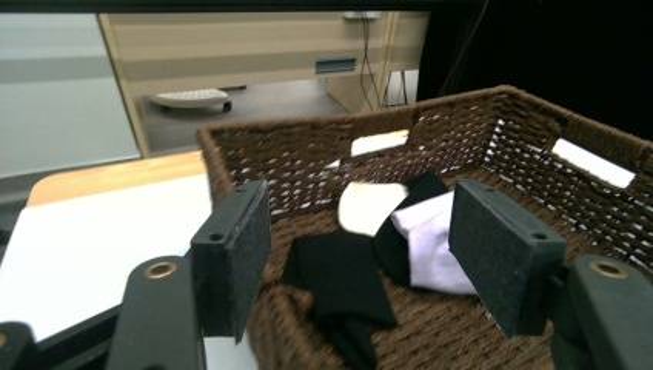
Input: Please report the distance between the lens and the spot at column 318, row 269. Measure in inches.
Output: approx. 11.5 inches
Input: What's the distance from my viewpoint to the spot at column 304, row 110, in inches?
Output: approx. 81.8 inches
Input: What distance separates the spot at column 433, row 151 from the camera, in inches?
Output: approx. 16.4 inches
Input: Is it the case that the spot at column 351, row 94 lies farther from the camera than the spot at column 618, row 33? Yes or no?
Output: yes
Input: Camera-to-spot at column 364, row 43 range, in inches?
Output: approx. 63.0 inches
